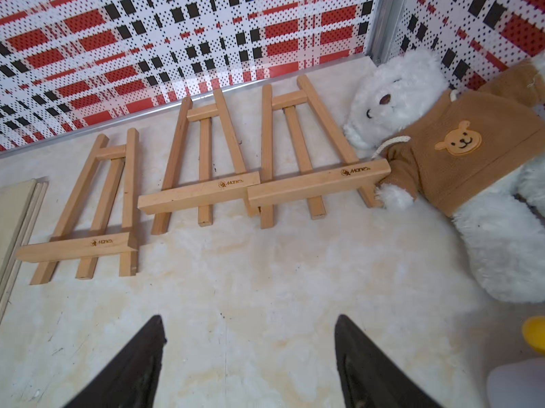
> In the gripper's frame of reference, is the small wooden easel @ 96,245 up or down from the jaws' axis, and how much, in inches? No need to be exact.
4 inches down
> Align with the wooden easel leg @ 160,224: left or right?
Left
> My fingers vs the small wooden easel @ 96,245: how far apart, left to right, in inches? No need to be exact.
8 inches left
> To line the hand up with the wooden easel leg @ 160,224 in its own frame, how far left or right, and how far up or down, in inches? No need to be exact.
5 inches left; 4 inches down
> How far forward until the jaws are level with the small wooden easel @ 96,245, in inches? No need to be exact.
8 inches
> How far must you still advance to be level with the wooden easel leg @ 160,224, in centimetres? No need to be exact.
24 centimetres
